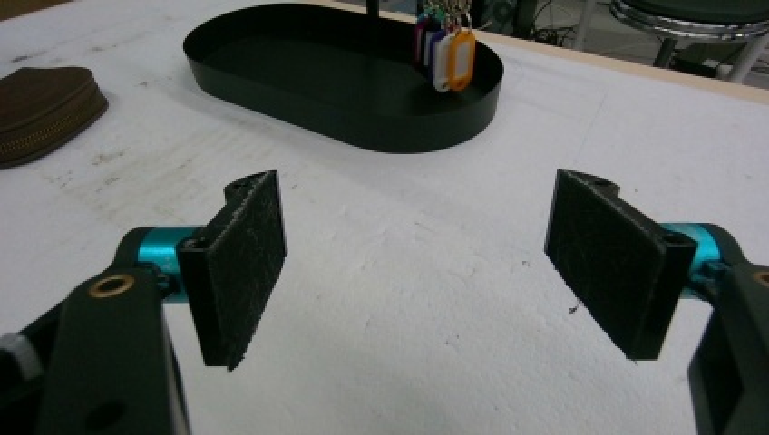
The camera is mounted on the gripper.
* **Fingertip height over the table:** 83 mm
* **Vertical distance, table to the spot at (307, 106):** 22 mm
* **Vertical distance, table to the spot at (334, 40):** 0 mm
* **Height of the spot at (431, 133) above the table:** 16 mm
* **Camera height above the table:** 169 mm
